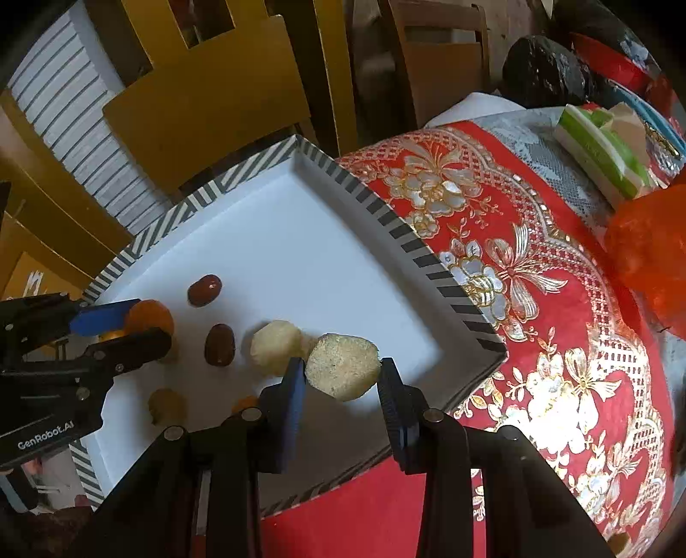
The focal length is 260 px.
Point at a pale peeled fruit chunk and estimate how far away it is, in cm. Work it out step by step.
Location: (344, 365)
Edges: (313, 349), (375, 382)
Apparent size = √((375 − 313)² + (382 − 349)²) = 70 px
Actual size ≈ 3.1 cm
Distance from the camera = focal length × actual size ÷ apparent size = 260 × 3.1 ÷ 70 = 11.5 cm
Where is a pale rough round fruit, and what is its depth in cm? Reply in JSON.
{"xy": [277, 341], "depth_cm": 14.2}
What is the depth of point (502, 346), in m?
0.111
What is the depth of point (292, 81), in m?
0.405
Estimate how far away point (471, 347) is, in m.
0.133
